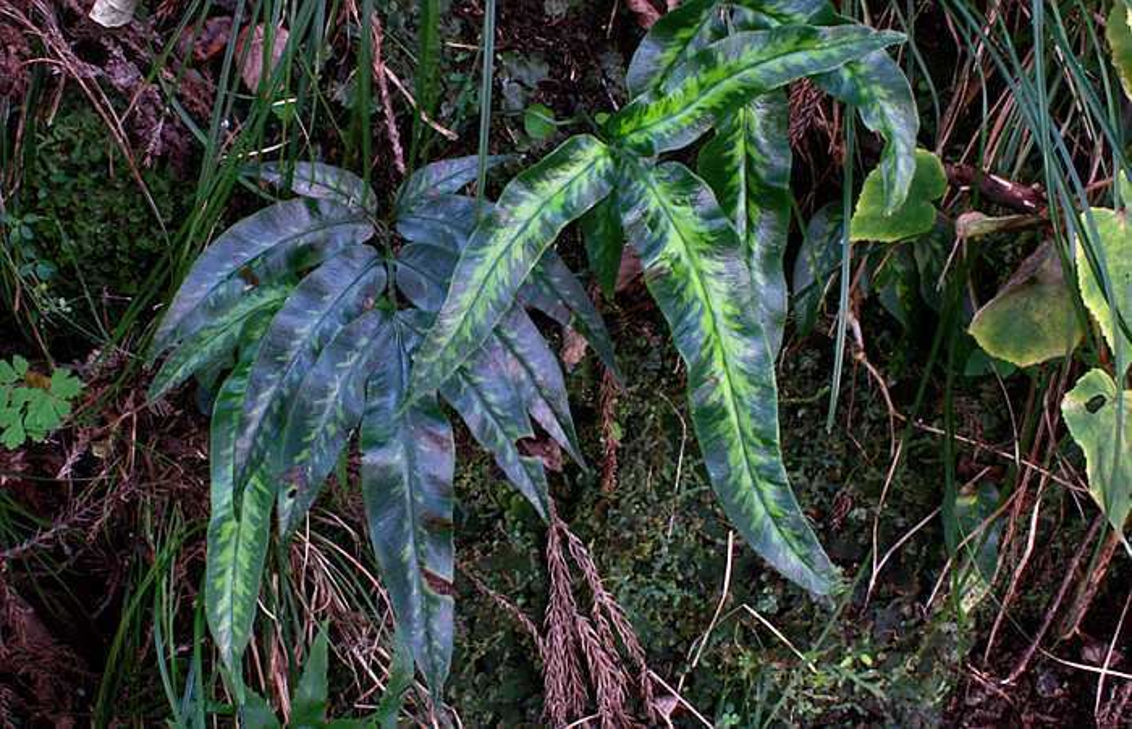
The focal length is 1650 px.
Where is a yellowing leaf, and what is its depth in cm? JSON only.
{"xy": [1103, 442], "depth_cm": 63.6}
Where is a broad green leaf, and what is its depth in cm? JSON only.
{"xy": [722, 359], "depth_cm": 55.5}
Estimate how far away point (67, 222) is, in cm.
67.1
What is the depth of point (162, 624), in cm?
69.5
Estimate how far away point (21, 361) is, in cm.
66.9
